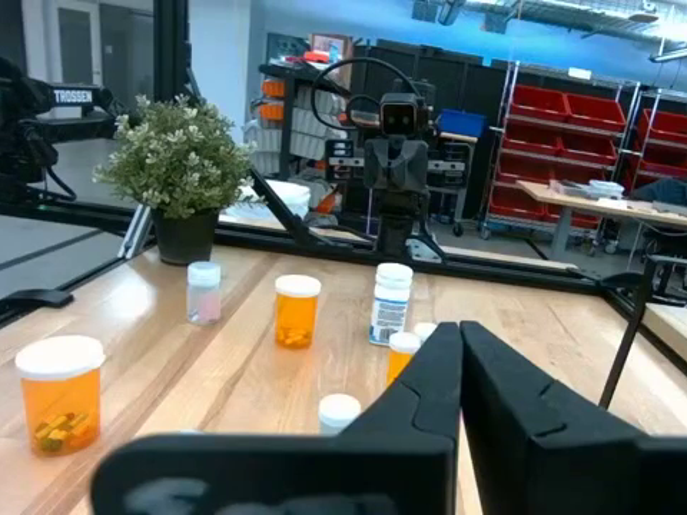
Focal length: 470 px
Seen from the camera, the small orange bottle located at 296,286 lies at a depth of 18.2 inches.
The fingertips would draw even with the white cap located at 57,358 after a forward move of 6.0 inches.
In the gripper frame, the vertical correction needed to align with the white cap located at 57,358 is 4.1 inches down.
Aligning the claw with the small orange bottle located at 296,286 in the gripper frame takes 4.9 inches left and 5.2 inches down.
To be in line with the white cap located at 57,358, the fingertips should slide 9.2 inches left.
